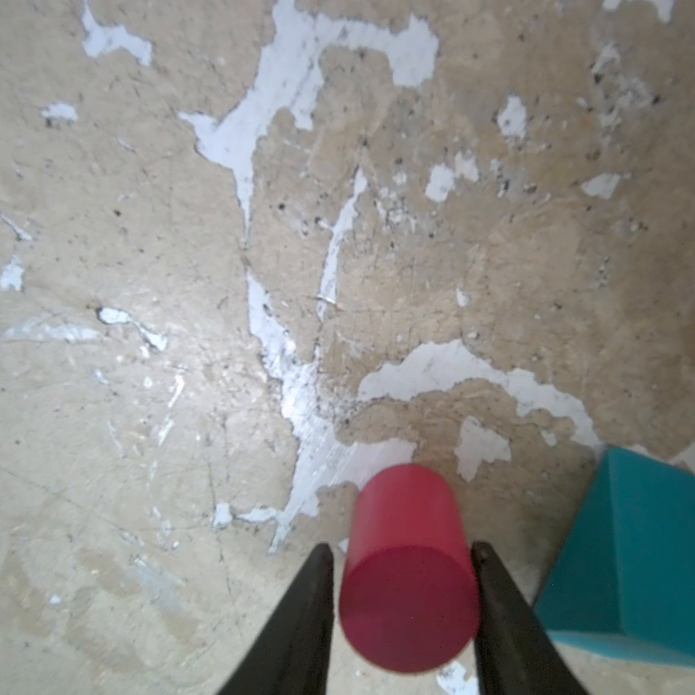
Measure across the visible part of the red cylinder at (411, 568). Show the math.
Physical size ≈ 2.6 cm
Edge pixels: (343, 577), (471, 561)
Apparent size = √((471 - 343)² + (577 - 561)²) = 129 px
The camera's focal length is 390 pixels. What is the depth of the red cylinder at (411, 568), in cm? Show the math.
Distance = focal length · physical size / apparent size = 390 · 2.6 / 129 = 7.9 cm
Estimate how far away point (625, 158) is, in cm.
9.5
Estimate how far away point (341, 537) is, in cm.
11.1
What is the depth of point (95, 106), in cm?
9.2
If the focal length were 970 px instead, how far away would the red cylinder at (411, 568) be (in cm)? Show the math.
Distance = focal length · physical size / apparent size = 970 · 2.6 / 129 = 19.6 cm
